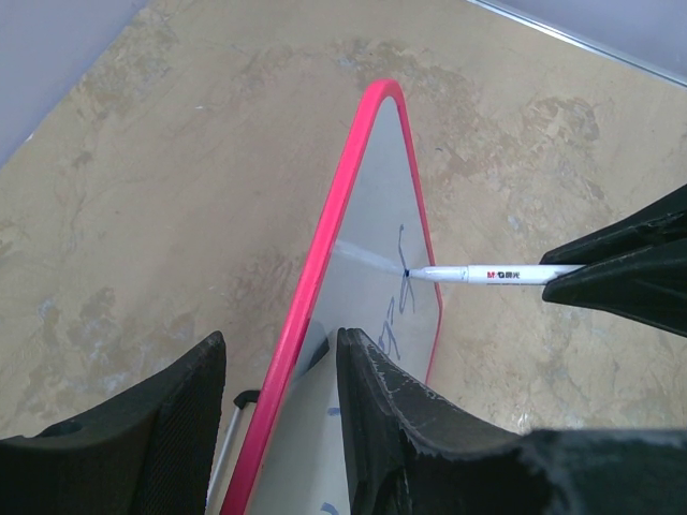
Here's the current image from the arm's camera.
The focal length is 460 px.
The left/right gap between the gripper fingers and the white marker at (474, 274) measures 0.087 m right.
The white marker at (474, 274) lies ahead of the gripper tips, along the gripper axis, by 0.064 m.
